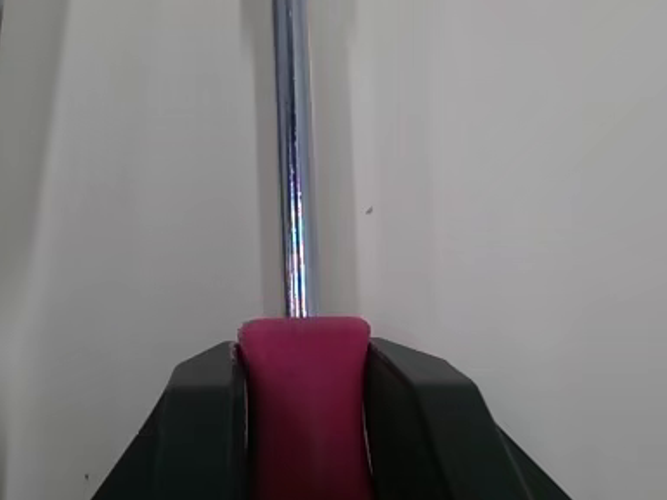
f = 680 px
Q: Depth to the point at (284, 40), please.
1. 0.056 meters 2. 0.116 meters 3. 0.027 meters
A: 2
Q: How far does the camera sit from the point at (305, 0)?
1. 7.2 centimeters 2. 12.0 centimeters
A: 2
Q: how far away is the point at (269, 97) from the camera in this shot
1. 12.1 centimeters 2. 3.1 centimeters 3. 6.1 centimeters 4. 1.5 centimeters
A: 1
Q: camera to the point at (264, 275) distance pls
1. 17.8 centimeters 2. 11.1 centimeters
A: 2
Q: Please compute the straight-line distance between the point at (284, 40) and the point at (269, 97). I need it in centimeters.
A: 1.0 centimeters
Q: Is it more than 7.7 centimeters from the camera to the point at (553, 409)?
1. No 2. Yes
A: 2
